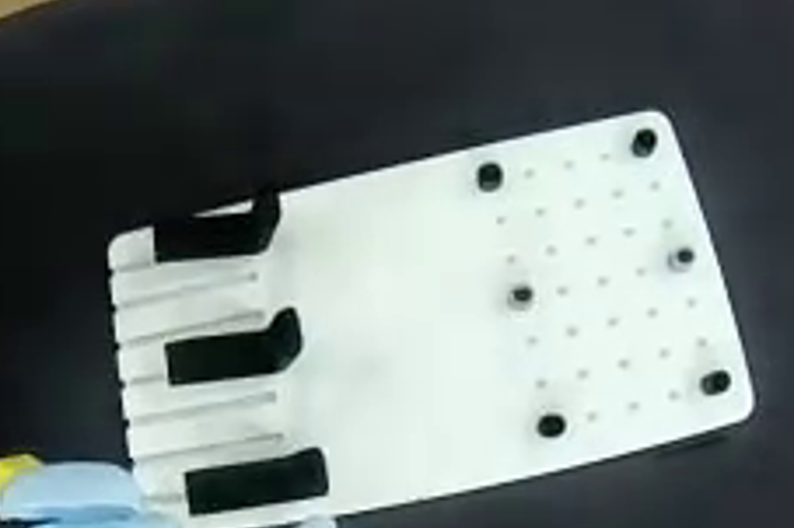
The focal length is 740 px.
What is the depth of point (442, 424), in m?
0.327
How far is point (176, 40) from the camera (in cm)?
41.1
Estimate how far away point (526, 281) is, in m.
0.336
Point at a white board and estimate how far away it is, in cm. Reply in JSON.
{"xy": [466, 312], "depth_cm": 33.7}
